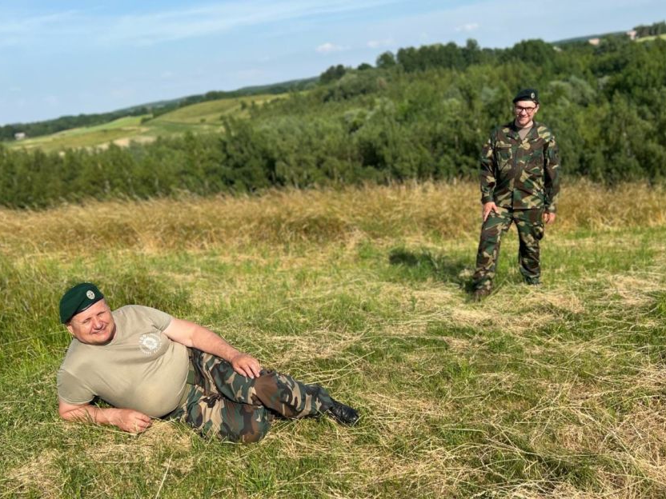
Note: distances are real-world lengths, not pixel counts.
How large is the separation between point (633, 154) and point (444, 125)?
476cm

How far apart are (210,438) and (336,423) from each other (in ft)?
2.20

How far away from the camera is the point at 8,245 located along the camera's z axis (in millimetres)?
8105

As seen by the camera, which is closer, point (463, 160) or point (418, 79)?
point (463, 160)

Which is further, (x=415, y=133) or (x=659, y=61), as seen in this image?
(x=659, y=61)

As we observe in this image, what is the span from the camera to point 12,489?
277 cm

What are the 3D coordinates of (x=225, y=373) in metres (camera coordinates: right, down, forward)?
(-0.60, 0.69, 3.27)

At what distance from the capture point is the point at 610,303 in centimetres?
454

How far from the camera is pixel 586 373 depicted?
11.5 feet

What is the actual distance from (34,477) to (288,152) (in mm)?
13594

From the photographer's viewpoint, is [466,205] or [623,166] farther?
[623,166]

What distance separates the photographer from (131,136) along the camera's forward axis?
178ft

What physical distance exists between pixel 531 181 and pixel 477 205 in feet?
11.7

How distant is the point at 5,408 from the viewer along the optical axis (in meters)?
3.57

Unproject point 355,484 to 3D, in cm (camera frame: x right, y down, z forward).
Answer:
(10, 108, 271)

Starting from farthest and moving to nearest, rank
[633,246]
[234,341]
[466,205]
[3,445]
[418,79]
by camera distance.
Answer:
[418,79]
[466,205]
[633,246]
[234,341]
[3,445]

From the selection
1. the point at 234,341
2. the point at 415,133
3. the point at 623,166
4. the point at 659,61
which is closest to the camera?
the point at 234,341

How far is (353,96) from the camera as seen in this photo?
54.3m

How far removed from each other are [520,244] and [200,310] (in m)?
2.92

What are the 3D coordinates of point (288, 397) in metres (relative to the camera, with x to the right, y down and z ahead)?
(-0.24, 0.78, 3.11)

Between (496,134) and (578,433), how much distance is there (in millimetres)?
2832

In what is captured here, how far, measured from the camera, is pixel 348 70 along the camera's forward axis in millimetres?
63343

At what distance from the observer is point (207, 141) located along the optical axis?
22.3 metres
